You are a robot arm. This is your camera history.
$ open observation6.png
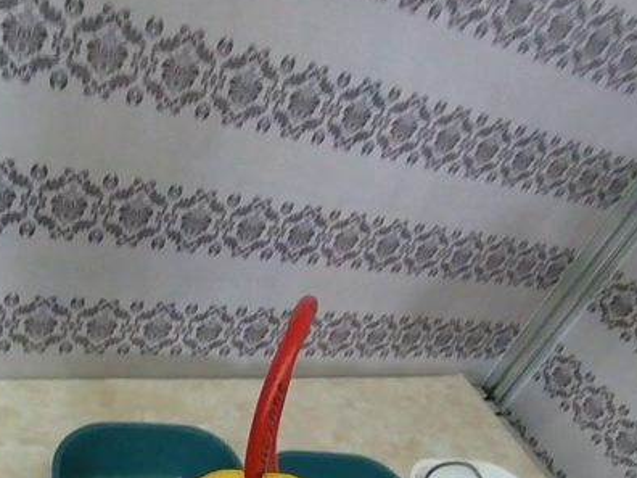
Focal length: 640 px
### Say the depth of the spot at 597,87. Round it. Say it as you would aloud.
seventy-three centimetres

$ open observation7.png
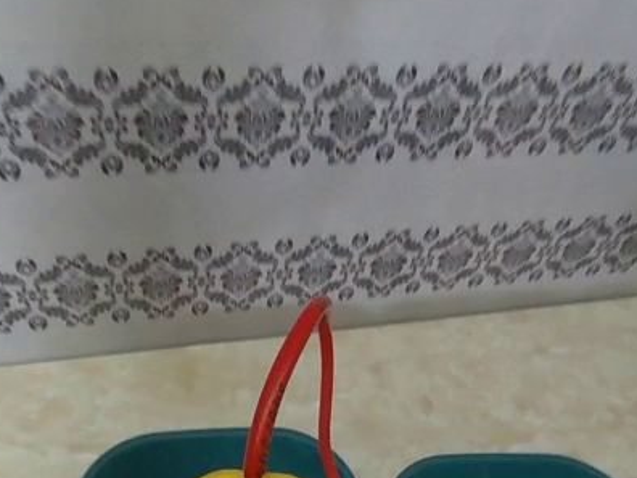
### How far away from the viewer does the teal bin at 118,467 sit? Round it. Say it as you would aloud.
thirty-five centimetres

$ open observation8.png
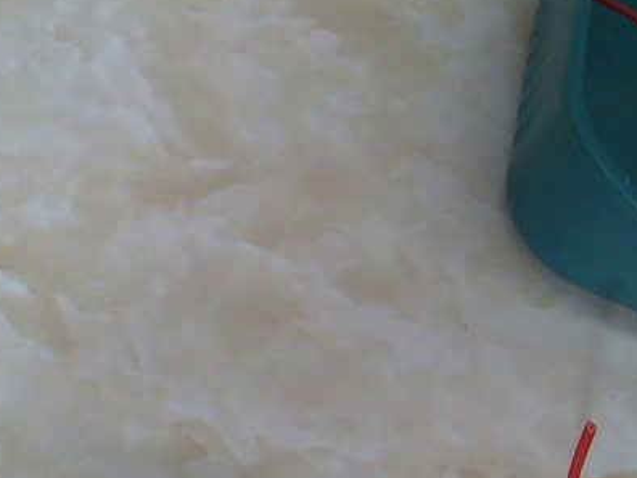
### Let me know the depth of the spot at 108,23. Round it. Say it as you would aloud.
twenty-seven centimetres

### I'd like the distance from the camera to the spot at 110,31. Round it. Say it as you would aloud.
twenty-six centimetres

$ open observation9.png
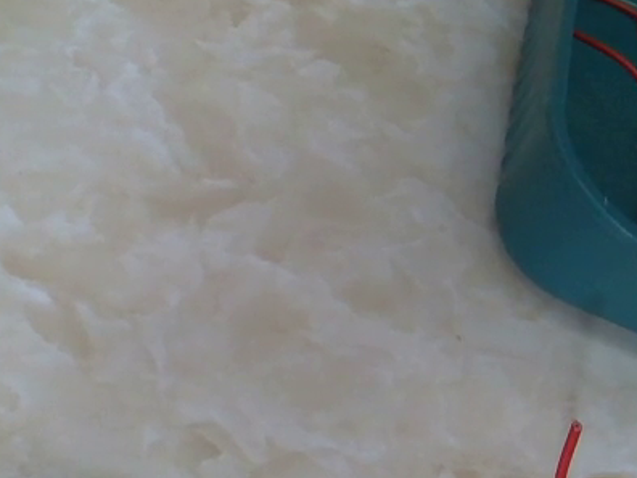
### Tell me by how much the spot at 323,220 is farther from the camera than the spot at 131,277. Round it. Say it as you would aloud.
four centimetres

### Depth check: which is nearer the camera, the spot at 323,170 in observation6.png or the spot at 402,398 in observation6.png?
the spot at 323,170 in observation6.png

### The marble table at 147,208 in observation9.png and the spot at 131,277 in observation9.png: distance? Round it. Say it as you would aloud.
three centimetres

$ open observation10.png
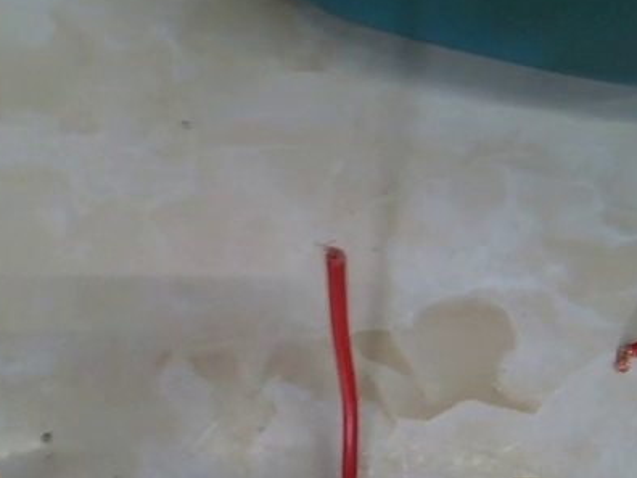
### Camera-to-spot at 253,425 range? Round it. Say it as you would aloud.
thirteen centimetres

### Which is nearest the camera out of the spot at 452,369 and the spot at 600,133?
the spot at 452,369

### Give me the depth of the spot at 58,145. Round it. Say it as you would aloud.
thirteen centimetres

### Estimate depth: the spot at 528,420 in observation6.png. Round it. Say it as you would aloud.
ninety-seven centimetres

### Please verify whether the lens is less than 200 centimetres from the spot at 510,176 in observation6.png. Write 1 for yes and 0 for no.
1

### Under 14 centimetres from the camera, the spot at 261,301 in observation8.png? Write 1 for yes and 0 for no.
0

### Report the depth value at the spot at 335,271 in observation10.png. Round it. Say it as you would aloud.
fourteen centimetres

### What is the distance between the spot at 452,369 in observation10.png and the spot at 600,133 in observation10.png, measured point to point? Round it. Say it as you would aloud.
eight centimetres

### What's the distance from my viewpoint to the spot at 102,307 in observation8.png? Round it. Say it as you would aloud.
twenty-one centimetres

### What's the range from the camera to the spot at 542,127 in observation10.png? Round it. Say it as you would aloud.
seventeen centimetres

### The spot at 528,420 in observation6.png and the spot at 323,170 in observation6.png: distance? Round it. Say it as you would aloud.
fifty-seven centimetres

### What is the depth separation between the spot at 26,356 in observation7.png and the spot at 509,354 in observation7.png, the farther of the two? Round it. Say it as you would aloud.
ten centimetres

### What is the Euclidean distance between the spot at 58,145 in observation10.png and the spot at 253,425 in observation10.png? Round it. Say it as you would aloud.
seven centimetres

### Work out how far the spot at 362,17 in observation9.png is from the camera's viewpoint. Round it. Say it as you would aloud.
thirty-four centimetres

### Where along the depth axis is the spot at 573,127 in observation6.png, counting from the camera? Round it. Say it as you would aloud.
seventy-five centimetres

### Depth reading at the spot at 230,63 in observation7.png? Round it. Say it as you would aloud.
thirty-six centimetres

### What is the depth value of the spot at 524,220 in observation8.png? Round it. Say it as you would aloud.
twenty-five centimetres

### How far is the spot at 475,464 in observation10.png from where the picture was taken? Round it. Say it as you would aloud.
fourteen centimetres

